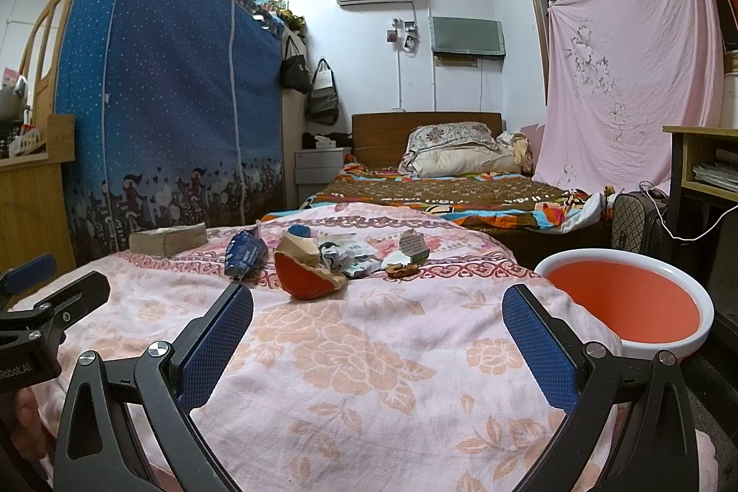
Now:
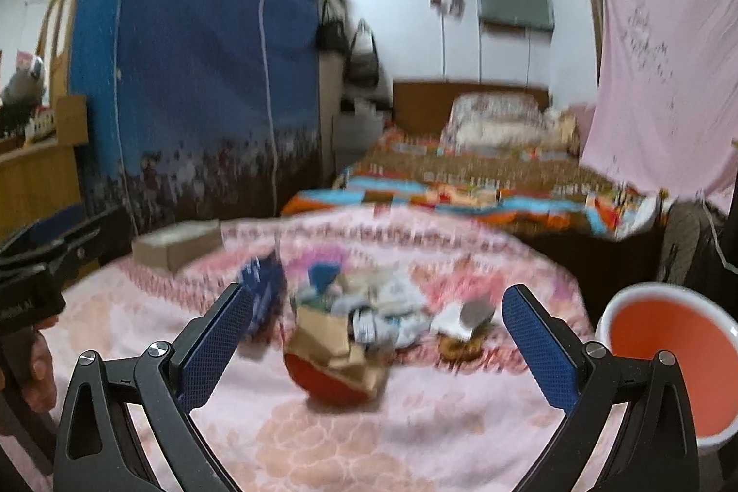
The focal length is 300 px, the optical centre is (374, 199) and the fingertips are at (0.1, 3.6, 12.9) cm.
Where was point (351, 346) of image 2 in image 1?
[320, 259]
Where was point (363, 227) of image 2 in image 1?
[327, 217]
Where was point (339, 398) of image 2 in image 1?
[313, 290]
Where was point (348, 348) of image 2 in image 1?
[319, 256]
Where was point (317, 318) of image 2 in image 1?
[295, 237]
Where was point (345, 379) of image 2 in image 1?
[317, 273]
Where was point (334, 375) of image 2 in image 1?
[309, 269]
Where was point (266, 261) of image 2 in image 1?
[251, 232]
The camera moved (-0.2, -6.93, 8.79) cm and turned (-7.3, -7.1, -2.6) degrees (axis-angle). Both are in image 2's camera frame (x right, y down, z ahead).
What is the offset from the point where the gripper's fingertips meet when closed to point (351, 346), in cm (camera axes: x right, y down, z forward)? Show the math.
Same point in image 1: (320, 259)
Lens distortion: too large to triangulate
Depth ≈ 15.9 cm
Right of the camera ≈ -1.3 cm
Down from the camera ≈ 8.6 cm
From the fingertips = (right, down, depth) − fingertips = (-1.3, 8.6, 15.9) − (0.1, 3.6, 12.9) = (-1.4, 5.0, 3.0) cm
Is that point where the fingertips would close? no
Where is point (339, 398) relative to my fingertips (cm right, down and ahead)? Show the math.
Same point in image 1: (313, 290)
Lens distortion: too large to triangulate
Depth ≈ 13.5 cm
Right of the camera ≈ -1.9 cm
Down from the camera ≈ 10.7 cm
From the fingertips = (right, down, depth) − fingertips = (-1.9, 10.7, 13.5) − (0.1, 3.6, 12.9) = (-2.0, 7.1, 0.6) cm
Is that point where the fingertips would close? no
